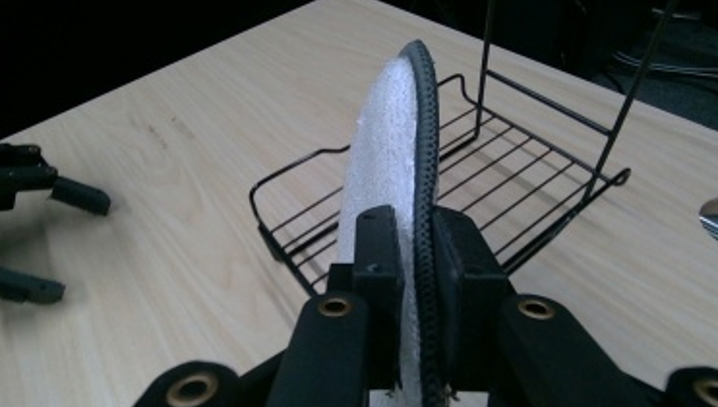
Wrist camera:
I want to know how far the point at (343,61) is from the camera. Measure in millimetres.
470 millimeters.
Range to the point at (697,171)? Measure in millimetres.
301 millimeters.
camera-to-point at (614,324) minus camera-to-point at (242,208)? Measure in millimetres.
-103 millimeters.
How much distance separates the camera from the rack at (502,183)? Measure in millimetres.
317 millimeters.
